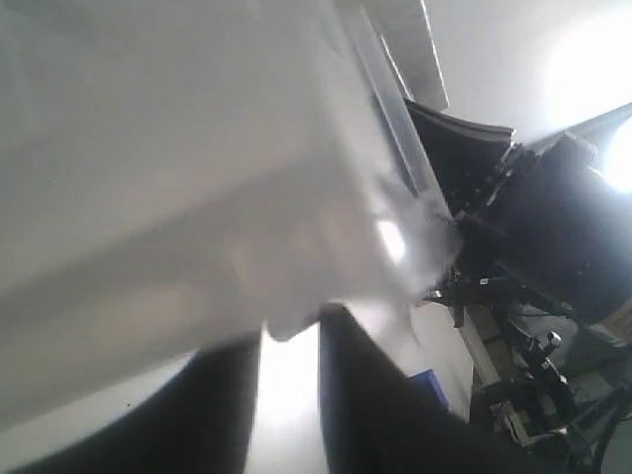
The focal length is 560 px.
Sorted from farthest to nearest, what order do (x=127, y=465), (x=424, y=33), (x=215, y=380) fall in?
1. (x=424, y=33)
2. (x=215, y=380)
3. (x=127, y=465)

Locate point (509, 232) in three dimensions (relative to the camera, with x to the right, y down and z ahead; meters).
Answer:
(0.089, -0.002, 0.264)

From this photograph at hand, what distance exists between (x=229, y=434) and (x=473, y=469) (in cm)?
2.9

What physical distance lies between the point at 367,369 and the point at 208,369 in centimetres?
2.5

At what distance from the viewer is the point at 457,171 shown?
28.1cm

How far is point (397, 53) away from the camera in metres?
0.26

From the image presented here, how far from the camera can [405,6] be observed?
22.1 centimetres

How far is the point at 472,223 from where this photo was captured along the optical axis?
269 mm

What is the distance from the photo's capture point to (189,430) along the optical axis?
0.07 m

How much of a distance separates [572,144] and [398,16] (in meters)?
0.10

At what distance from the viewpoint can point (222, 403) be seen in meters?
0.08

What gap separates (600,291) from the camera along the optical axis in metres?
0.26

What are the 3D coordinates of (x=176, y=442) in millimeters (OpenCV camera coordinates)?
(-16, 23, 65)

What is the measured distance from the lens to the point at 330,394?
4.07 inches

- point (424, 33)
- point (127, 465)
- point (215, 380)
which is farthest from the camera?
point (424, 33)

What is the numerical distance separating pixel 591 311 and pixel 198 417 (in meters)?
0.24

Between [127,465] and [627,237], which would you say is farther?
[627,237]

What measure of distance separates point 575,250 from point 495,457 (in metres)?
0.21

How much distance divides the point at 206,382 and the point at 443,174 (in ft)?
0.73

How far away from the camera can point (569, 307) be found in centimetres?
26.9

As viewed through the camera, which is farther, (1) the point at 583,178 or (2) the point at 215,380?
(1) the point at 583,178

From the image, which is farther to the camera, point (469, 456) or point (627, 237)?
point (627, 237)

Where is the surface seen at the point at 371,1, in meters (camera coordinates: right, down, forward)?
(0.021, -0.090, 0.215)
